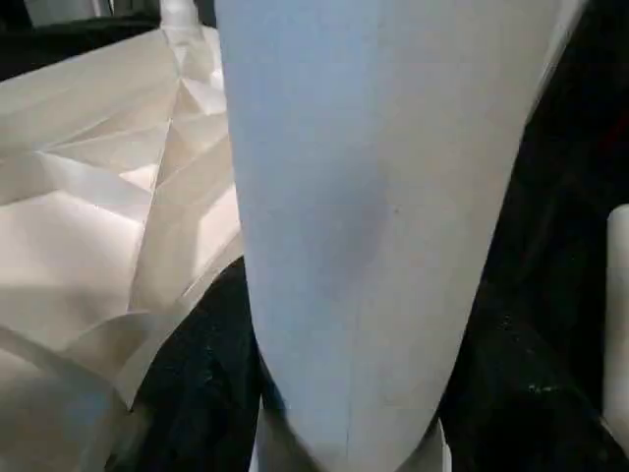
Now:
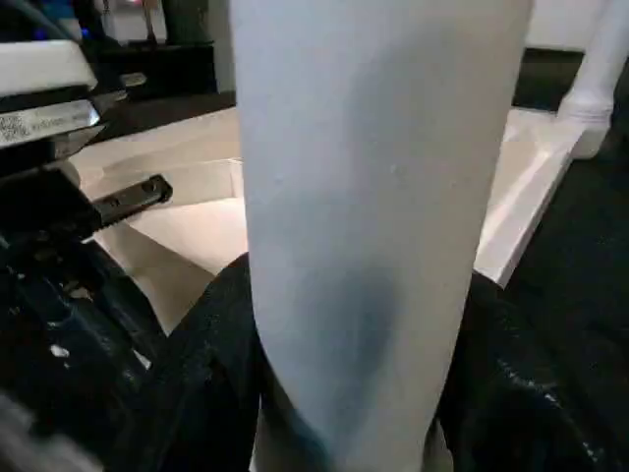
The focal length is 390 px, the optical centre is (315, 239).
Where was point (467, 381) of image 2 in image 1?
on the gripper
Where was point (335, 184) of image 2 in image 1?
out of view
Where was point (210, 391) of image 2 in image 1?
on the gripper
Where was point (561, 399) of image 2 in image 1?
on the gripper
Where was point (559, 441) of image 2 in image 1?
on the gripper
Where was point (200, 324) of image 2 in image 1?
on the gripper
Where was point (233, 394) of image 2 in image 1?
on the gripper
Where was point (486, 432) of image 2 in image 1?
on the gripper
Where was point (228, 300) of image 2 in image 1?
on the gripper
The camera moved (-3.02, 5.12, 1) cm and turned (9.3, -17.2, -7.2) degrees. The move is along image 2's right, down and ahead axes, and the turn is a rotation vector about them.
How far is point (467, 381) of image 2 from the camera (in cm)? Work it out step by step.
Same point in image 1: it moves with the camera, so can't triangulate
Depth ≈ 6.7 cm
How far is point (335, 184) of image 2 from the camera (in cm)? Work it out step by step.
Same point in image 1: out of view, so can't triangulate
Depth ≈ 5.0 cm
